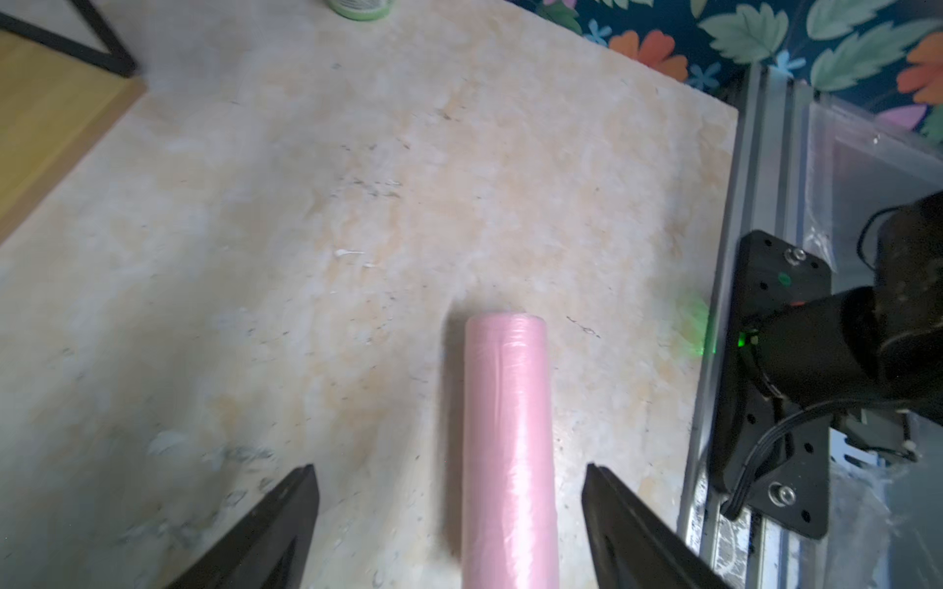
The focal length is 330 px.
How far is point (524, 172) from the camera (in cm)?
27.7
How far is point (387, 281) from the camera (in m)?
0.23
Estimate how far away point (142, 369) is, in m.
0.19
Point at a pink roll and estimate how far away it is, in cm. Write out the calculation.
Position in the image: (509, 508)
Edges: (462, 451), (552, 451)
Size in pixels = 552 - 462 = 90 px
Actual size ~ 4.6 cm
Depth = focal length * actual size / size in pixels = 330 * 4.6 / 90 = 16.9 cm
